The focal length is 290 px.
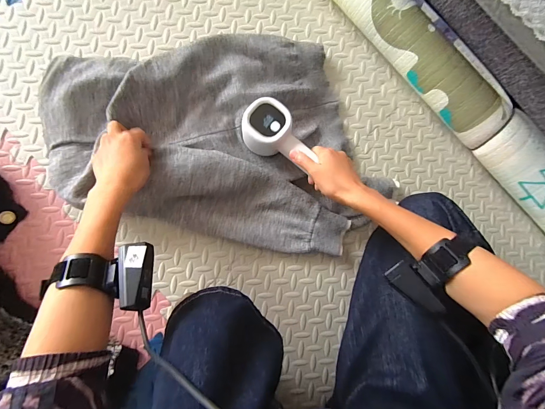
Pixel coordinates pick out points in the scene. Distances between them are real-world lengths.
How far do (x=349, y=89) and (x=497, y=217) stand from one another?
38.1cm

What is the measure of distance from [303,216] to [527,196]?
1.363ft

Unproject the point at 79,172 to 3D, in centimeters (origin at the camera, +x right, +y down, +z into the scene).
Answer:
(-28.5, -4.7, 43.0)

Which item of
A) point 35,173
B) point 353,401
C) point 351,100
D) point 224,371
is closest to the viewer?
point 224,371

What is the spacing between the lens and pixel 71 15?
1.596 ft

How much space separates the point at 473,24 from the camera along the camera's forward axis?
1.616ft

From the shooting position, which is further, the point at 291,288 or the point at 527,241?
the point at 527,241

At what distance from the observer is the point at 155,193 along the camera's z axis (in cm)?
43.7

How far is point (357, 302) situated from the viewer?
0.458 m

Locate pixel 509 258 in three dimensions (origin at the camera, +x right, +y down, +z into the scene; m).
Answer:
(0.460, 0.106, 0.575)

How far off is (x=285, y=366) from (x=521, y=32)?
612mm

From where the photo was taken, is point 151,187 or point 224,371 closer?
point 224,371

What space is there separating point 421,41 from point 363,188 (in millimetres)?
303

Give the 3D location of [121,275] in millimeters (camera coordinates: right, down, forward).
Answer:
(-160, 75, 310)

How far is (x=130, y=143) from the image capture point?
0.386 m

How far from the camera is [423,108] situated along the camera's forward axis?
0.570 m

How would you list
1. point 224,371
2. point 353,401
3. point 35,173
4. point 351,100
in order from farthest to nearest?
point 351,100
point 35,173
point 353,401
point 224,371

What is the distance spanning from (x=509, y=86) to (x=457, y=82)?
0.106m

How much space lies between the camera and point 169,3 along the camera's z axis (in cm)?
51.1

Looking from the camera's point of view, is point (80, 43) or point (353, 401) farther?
point (80, 43)

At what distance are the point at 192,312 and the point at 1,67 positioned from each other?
50.0cm

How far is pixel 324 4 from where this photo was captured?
554 mm

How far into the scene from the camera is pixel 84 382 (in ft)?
0.833
